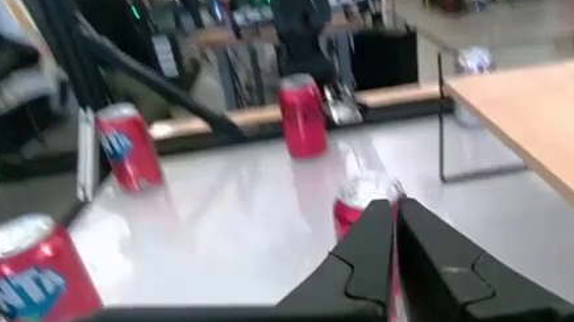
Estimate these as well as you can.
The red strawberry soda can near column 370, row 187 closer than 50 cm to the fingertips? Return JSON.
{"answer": true}
